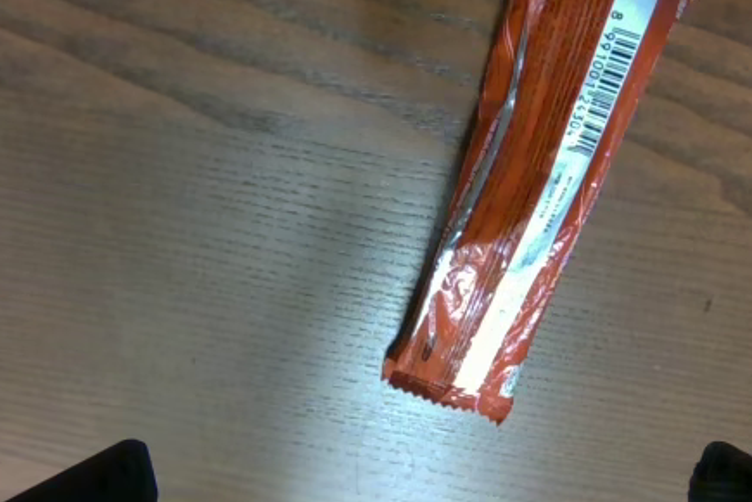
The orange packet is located 4 inches from the end effector's fingertips.
